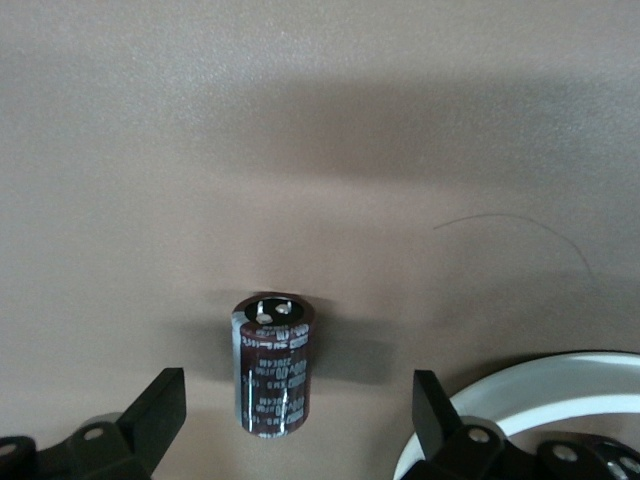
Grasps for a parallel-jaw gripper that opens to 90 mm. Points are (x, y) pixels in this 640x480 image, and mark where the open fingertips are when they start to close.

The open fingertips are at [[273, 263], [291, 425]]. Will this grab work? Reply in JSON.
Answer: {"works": true}

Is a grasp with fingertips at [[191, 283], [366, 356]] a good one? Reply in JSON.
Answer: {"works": true}

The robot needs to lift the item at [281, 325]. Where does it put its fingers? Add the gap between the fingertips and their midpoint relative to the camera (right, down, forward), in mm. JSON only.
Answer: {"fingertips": [[215, 347], [340, 356]], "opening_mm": 50, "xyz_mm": [-18, 43, 155]}

